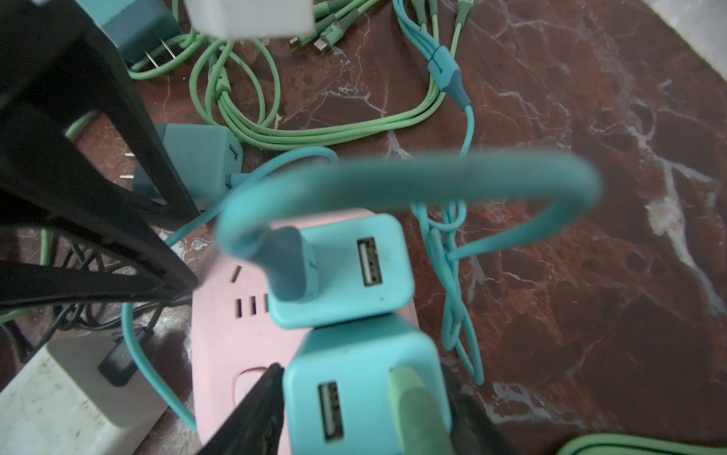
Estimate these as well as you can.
- Is the end effector's horizontal position to the left of the pink rounded power strip at 238,342? Answer in JSON.
- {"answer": false}
- Is the pink rounded power strip at 238,342 farther from the camera or closer to it than the plug at 344,361? Answer in JSON.
- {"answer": "farther"}
